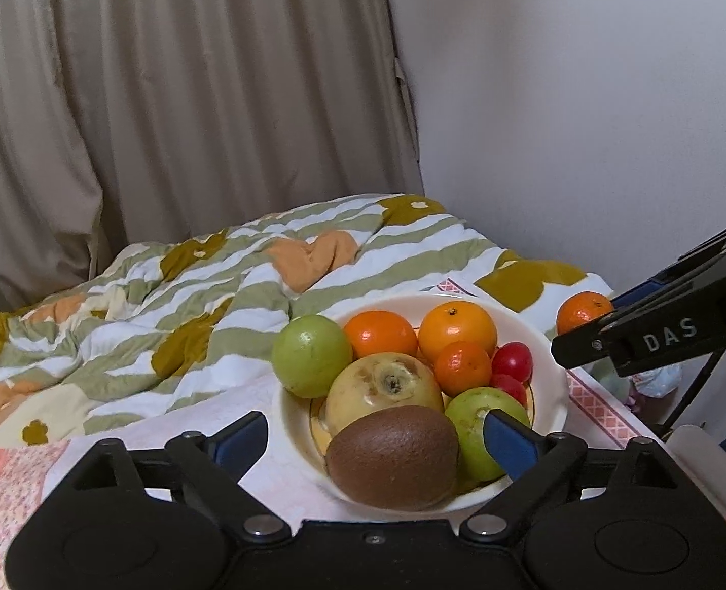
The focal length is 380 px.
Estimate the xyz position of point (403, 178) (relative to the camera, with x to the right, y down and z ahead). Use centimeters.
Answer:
(14.8, -43.6, 136.1)

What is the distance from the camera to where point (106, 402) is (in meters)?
0.568

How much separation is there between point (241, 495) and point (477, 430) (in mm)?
146

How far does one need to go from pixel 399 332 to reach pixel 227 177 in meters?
1.184

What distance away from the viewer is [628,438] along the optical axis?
197 mm

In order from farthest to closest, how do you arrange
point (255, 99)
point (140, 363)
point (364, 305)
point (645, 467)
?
point (255, 99), point (140, 363), point (364, 305), point (645, 467)

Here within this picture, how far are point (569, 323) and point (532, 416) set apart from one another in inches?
3.46

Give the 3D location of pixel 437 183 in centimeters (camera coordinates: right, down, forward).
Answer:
(25.4, -39.0, 126.5)

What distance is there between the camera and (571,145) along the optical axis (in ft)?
2.243

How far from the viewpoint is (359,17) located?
3.544 feet

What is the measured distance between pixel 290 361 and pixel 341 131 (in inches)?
49.83

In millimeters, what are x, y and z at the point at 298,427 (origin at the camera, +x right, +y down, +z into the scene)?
(-43, 87, 240)

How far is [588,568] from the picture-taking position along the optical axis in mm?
40

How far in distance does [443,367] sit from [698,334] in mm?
160

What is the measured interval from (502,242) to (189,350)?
2.827 feet

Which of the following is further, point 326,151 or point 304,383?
point 326,151

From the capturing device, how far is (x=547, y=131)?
72.9cm

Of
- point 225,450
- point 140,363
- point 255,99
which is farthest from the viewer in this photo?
point 255,99

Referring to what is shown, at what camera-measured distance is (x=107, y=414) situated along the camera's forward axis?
54.0 centimetres

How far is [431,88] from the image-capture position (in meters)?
1.070

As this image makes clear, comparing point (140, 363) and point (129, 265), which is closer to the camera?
point (140, 363)

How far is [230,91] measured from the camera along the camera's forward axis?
1076 mm

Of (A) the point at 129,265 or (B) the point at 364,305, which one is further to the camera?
(A) the point at 129,265
